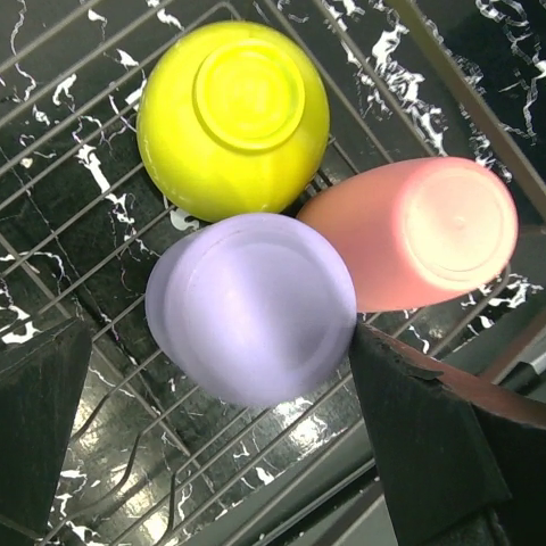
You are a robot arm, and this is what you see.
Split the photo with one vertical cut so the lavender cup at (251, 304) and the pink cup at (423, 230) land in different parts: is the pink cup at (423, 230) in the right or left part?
right

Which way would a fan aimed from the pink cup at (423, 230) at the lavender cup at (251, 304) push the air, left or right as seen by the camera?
left

